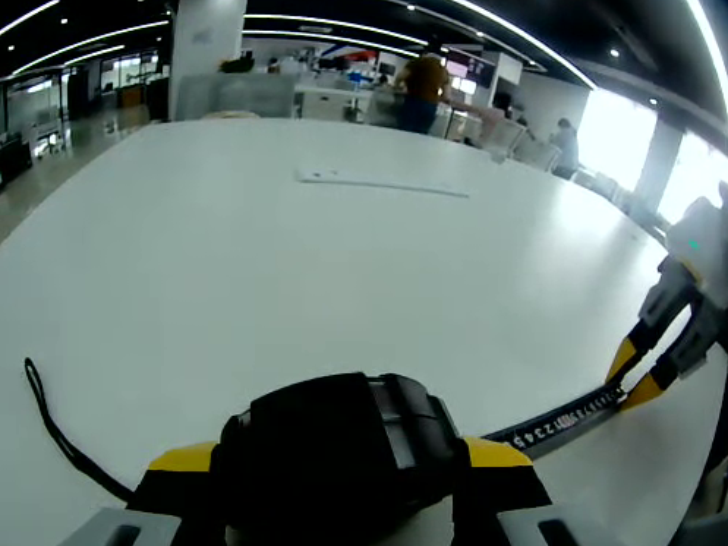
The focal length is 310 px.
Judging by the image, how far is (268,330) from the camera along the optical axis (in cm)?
19.9

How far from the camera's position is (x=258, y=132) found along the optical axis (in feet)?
2.215

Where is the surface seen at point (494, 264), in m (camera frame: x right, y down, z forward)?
(0.151, -0.012, 0.339)

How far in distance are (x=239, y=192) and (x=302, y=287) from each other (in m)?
0.203

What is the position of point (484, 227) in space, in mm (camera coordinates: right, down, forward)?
(174, -67, 425)

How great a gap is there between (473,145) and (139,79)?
5.529 meters

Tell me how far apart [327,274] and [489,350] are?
0.147 m

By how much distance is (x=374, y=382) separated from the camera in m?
0.083

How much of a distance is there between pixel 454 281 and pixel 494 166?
0.773 metres

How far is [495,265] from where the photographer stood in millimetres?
338

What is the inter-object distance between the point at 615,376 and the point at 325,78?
557.1cm

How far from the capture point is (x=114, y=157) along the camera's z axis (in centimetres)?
45.8

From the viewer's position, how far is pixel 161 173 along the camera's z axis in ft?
1.302

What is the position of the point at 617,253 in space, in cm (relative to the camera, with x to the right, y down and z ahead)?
(59.3, -5.7, 54.9)

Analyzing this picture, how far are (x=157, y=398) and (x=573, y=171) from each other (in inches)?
178.07

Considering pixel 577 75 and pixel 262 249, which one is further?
pixel 577 75

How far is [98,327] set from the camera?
0.528ft

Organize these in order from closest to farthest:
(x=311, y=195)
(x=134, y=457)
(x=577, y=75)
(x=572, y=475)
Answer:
(x=134, y=457), (x=572, y=475), (x=311, y=195), (x=577, y=75)

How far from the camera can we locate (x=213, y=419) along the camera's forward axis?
13.9 centimetres

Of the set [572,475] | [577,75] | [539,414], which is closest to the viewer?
[572,475]

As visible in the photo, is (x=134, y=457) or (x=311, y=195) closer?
(x=134, y=457)

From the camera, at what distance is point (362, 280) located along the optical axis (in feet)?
0.863

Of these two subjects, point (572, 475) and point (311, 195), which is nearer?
point (572, 475)
